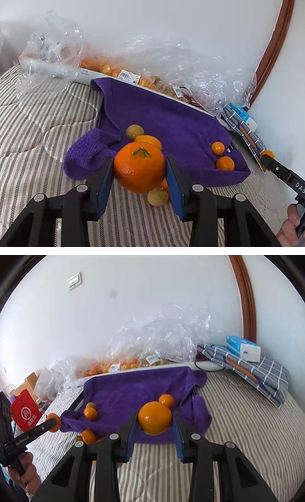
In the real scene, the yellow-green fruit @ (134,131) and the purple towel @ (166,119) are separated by 5.1 inches, point to point.
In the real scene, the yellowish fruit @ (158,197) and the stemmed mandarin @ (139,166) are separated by 3.2 inches, point to point.
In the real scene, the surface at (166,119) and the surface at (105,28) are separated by 12.9 inches, point to point.
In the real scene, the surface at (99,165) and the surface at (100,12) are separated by 16.7 inches, point to point.
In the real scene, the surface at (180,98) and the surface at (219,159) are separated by 8.7 inches, point to point.
